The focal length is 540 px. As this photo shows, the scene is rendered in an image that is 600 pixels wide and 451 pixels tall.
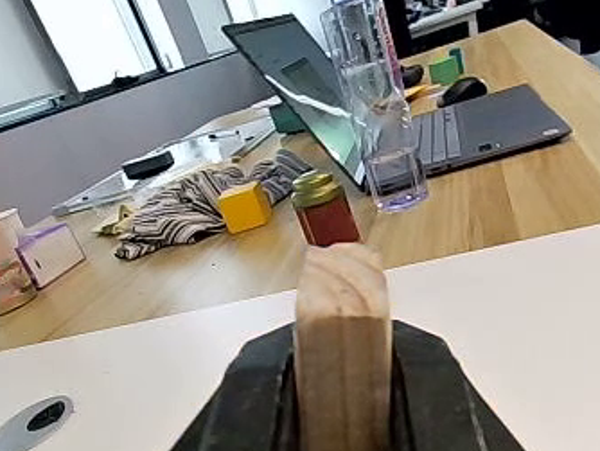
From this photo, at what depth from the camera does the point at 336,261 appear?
0.083 metres

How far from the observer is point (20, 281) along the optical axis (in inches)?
27.87

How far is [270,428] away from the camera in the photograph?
64 mm

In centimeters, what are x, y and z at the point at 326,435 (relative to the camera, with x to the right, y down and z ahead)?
(0.3, 2.9, 7.1)

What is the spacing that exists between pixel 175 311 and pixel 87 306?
164 millimetres

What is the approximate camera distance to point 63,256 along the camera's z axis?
2.593ft

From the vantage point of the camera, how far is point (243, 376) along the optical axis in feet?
0.242

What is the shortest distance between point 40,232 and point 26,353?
30.3 centimetres

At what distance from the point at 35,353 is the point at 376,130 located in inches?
14.84

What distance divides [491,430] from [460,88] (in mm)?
1011

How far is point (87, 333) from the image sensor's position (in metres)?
0.547

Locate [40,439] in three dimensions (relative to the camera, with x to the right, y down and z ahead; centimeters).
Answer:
(-17.1, 14.0, 35.2)

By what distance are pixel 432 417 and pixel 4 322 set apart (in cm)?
70.8

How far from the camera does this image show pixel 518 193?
507 mm

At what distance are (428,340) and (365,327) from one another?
0.047 feet

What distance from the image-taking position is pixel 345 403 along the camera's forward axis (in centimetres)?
7.1

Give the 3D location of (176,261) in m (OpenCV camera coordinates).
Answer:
(-0.145, 0.044, 0.658)

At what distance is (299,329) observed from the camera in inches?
2.79
